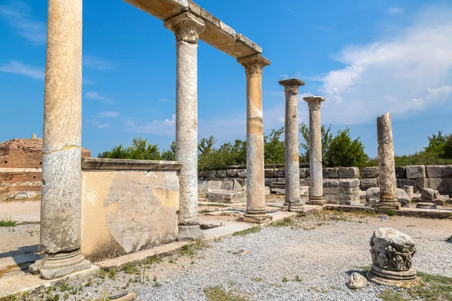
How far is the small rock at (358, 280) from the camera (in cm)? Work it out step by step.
Endpoints: (347, 282), (367, 282)
Actual size ~ 24.3 cm
Size in pixels = 367 - 347 = 20 px
Focal length ~ 320 px
Distance = focal length * actual size / size in pixels = 320 * 24.3 / 20 = 388.8 cm
